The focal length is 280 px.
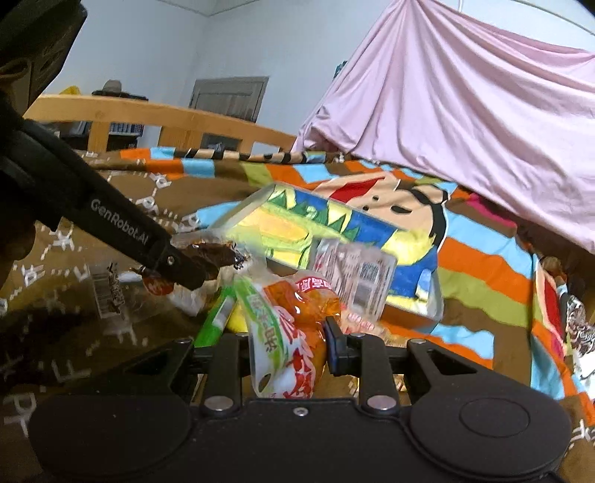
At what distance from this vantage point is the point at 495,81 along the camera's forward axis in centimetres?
57.2

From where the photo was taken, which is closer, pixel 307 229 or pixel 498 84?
pixel 307 229

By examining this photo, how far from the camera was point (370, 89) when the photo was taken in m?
0.908

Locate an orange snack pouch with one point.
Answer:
[298, 334]

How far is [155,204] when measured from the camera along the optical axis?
0.351 meters

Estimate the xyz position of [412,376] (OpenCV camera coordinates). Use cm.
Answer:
(3.6, 3.9, 7.8)

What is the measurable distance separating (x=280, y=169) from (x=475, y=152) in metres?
0.553

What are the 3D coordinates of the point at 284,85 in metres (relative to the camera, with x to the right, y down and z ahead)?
(-0.097, -0.979, 1.375)

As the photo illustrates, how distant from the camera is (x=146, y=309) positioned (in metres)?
0.205

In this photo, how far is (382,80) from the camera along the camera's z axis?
905 millimetres

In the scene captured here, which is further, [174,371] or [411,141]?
[411,141]

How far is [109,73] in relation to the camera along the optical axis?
4.686ft

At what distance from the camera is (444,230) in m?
0.550

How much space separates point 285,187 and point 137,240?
0.509 metres

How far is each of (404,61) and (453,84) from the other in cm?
26.4

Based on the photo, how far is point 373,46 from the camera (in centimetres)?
87.2

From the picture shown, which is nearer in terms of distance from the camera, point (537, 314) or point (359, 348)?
point (359, 348)

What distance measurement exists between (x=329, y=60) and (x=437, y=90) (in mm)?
705
